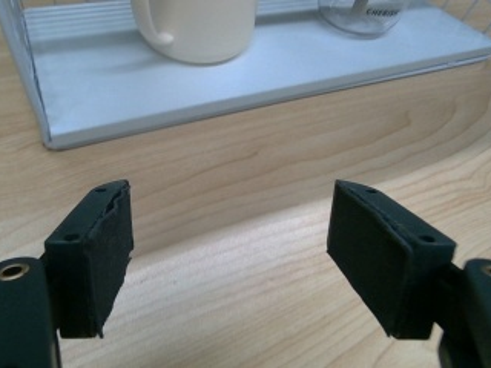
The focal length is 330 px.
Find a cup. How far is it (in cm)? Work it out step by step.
Pixel: (197, 29)
Edges: (140, 32), (252, 32)
Size in pixels = 252 - 140 = 112 px
True size ≈ 8.1 cm
Distance from the camera = focal length × true size / size in pixels = 330 × 8.1 / 112 = 23.9 cm
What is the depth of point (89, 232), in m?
0.07
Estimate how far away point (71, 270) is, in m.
0.07
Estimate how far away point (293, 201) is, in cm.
19.2
